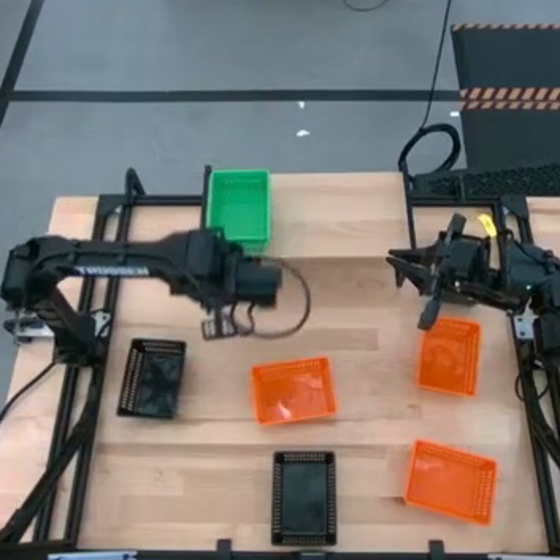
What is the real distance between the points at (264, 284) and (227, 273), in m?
0.053
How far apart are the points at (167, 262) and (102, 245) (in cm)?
8.9
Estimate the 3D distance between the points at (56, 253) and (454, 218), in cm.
55.8
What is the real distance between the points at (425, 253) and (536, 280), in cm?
16.5
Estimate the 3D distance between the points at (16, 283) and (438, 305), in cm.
57.4
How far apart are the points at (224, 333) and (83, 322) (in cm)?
28.8
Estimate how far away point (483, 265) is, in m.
0.735
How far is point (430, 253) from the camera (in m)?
0.753
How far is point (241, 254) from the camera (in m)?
0.792
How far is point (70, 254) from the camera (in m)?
0.637
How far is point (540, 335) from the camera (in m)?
0.922
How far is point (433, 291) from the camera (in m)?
0.752
